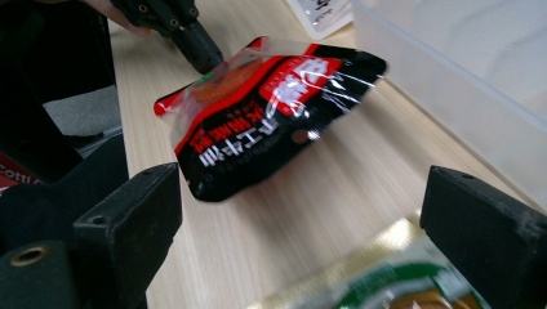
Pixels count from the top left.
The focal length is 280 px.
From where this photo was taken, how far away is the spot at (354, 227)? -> Approximately 6.0 in
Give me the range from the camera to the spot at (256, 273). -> Approximately 5.9 in
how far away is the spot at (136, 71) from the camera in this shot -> Approximately 11.0 in
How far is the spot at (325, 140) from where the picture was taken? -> Approximately 7.3 in
